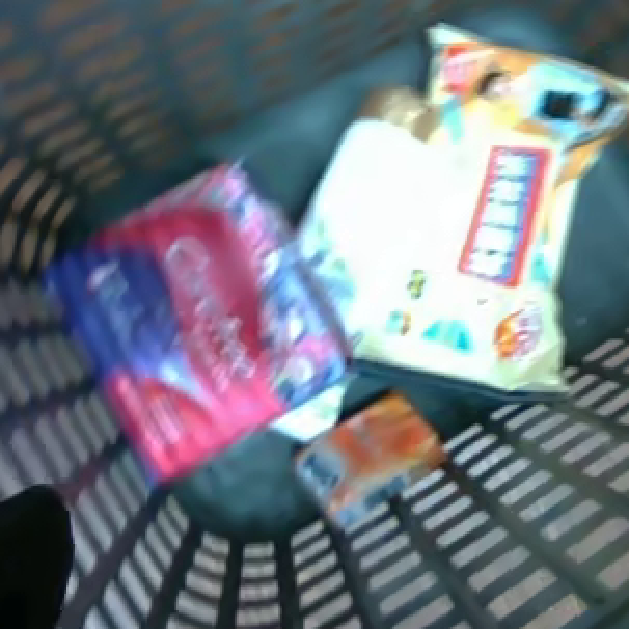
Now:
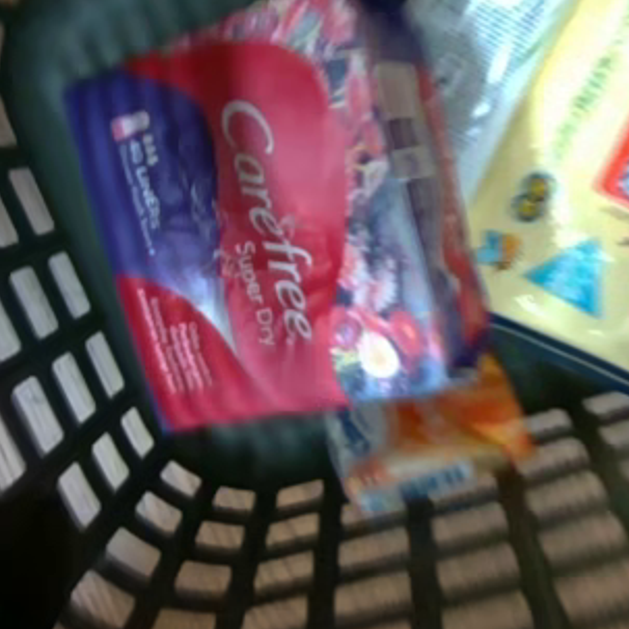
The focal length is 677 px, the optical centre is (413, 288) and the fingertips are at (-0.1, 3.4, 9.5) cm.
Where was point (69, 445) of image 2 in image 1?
[125, 536]
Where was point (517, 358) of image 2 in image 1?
[427, 400]
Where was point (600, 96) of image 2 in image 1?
[446, 218]
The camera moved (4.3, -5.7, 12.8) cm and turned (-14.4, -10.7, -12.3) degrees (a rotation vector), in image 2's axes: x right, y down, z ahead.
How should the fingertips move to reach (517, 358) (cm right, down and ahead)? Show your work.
In image 1: (427, 400)
Lens distortion: small
Corrected for the turn = (427, 400) rotated by (14.4, 10.7, 12.3) degrees = (548, 244)
Shift in y = 244 - 358 = -114 px
Pixels from centre = 244 - 288 = -44 px
Depth = (focal length * move down - pixels from centre * move ahead) / shift = (677 * (-5.7) - (-44) * 12.8) / (-114) = (-3858.9 - (-563.2)) / (-114) = -3295.7 / (-114) = 28.9 cm
Right of the camera = (x - centre x) * depth / focal length = (517 - 413) * 28.9 / 677 = 4.4 cm
Down from the camera = (y - centre y) * depth / focal length = (358 - 288) * 28.9 / 677 = 3.0 cm
From the fingertips = (right, down, depth) - fingertips = (4.4, 3.0, 28.9) - (-0.1, 3.4, 9.5) = (4.5, -0.4, 19.4) cm
Between the fingers? no
